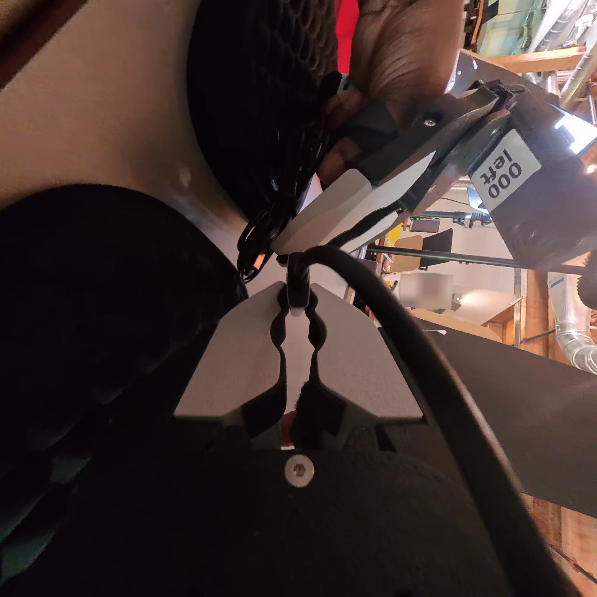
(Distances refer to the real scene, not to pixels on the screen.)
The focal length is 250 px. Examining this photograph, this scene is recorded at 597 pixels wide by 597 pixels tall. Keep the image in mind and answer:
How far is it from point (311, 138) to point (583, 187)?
14.0cm

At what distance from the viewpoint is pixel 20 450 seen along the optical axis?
6.5 cm

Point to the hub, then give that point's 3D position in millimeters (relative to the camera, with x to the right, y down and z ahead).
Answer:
(296,298), at (-1, 0, 107)

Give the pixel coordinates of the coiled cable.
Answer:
[258,239]

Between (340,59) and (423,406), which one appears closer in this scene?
(423,406)

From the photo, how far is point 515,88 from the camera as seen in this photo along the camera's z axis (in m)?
0.149

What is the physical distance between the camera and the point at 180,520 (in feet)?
0.142

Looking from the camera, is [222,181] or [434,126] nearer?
[434,126]

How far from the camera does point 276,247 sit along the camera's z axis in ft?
0.424

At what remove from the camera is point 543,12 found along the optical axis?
4.126 m

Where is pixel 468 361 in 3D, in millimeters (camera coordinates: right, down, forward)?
(382, 141, 563)

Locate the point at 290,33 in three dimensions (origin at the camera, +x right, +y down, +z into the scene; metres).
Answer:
(-0.004, -0.146, 0.138)

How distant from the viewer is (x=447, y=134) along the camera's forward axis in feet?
0.379

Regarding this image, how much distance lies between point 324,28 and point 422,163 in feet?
0.472

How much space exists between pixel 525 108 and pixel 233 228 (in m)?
0.185

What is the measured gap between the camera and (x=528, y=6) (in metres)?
4.216

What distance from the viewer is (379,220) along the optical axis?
0.155m

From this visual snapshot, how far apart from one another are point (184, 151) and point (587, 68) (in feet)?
19.348
